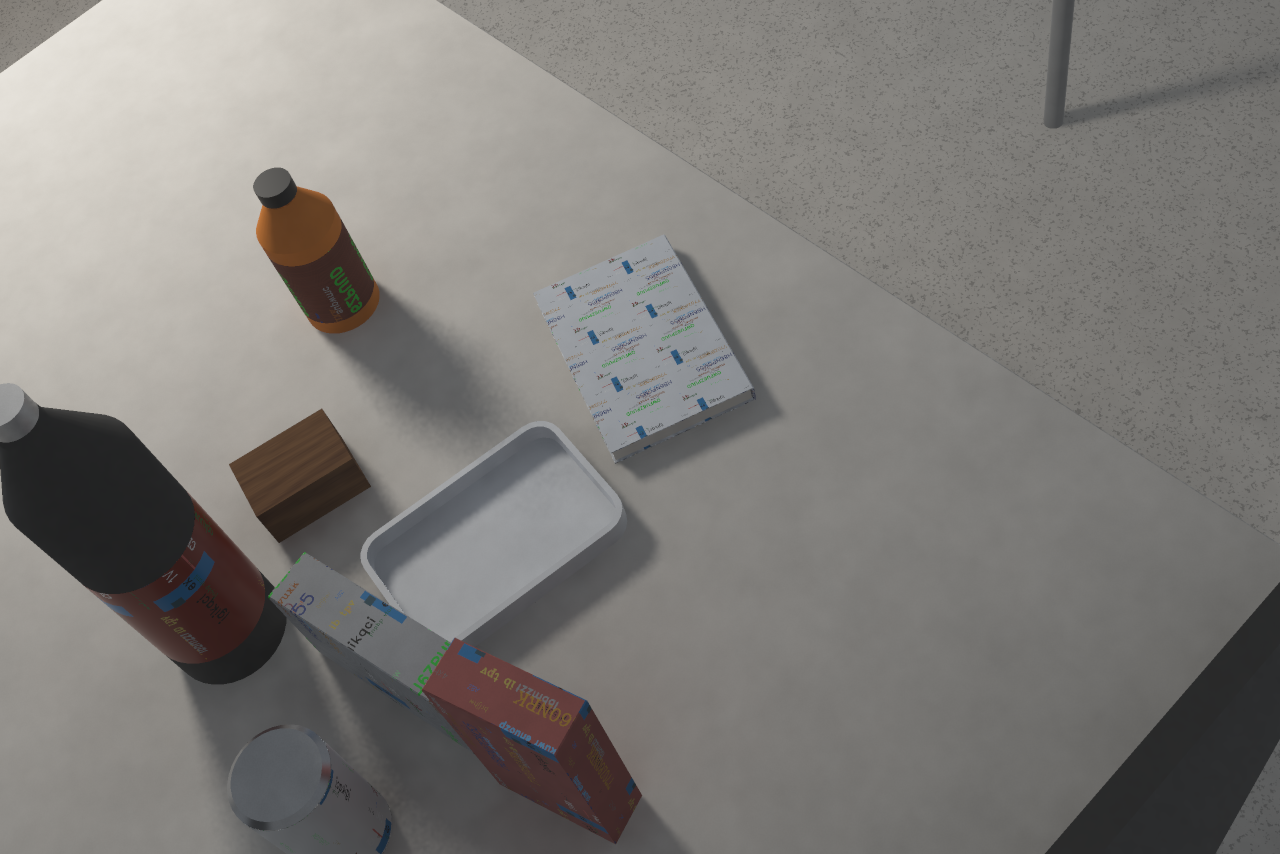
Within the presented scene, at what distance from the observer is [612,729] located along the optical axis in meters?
0.967

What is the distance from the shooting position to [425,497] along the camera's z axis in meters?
1.071

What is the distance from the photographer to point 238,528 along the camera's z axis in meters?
1.111

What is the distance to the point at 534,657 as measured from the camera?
100.6 centimetres

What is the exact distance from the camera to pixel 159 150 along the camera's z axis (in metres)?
1.358

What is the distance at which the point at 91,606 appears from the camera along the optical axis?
109.7 centimetres

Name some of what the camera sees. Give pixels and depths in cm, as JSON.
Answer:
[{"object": "tray", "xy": [495, 535], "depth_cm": 106.1}, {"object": "box", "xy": [534, 738], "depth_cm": 78.9}]

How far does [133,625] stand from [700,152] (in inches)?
54.60

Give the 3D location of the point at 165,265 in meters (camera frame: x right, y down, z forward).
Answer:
(-0.425, -0.145, 1.276)

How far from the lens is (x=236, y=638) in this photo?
1002 millimetres

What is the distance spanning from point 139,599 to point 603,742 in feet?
1.052

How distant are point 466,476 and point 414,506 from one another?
0.045m

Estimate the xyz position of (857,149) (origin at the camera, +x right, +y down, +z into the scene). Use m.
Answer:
(0.321, -0.410, 2.106)

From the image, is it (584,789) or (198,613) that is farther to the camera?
(198,613)

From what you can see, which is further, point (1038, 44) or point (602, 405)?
point (1038, 44)

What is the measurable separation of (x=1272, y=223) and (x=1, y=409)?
1654 millimetres

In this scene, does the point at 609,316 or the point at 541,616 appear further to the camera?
the point at 609,316

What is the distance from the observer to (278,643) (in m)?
1.048
